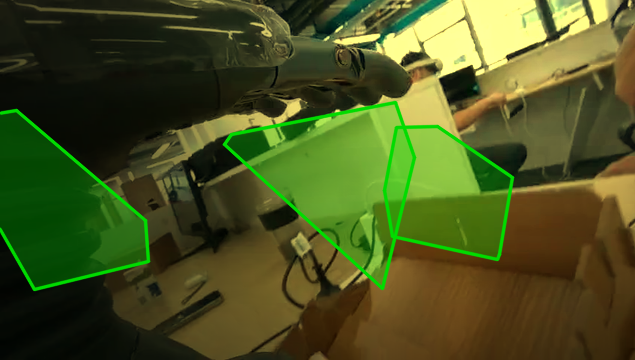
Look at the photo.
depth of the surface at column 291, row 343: 28.1 centimetres.
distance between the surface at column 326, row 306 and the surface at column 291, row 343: 4.5 centimetres.
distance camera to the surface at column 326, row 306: 30.4 centimetres.
